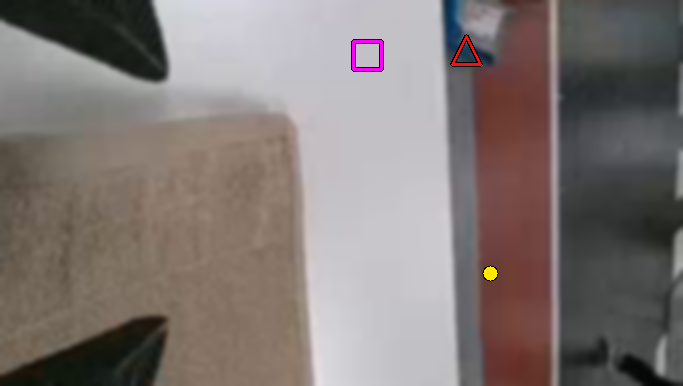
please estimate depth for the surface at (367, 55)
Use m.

Approximately 0.35m.

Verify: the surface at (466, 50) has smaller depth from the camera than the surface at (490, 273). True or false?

True.

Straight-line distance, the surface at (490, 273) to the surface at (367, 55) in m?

Approximately 2.12m.

